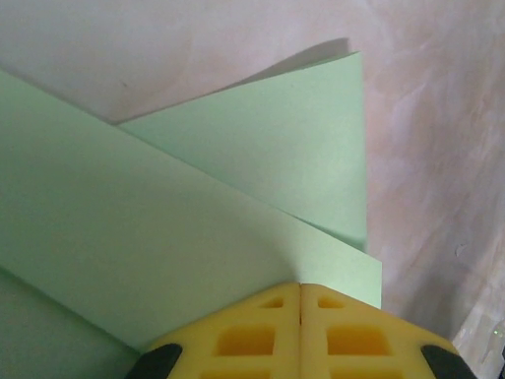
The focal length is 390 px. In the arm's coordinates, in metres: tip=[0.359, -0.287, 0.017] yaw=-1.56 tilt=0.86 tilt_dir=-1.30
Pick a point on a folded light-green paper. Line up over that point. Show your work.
Folded light-green paper: pixel (136, 238)
Going straight down, the gripper lands at: (291, 299)
Offset right in the picture ≈ -0.037 m
Offset up in the picture ≈ 0.028 m
Picture right, in the arm's axes = (cos(yaw), sin(yaw)) = (cos(-1.56), sin(-1.56)) = (0.011, -1.000)
Picture up, in the arm's axes = (-sin(yaw), cos(yaw)) = (1.000, 0.011)
Move = offset right × picture right + offset up × picture up = -0.037 × (0.011, -1.000) + 0.028 × (1.000, 0.011) = (0.028, 0.037) m
Goal = tip + move = (0.359, -0.287) + (0.028, 0.037) = (0.387, -0.250) m
Length of the move = √(0.028² + 0.037²) = 0.046 m
Lined up to begin with (within 0.02 m)? 0.046 ≥ 0.02, so no
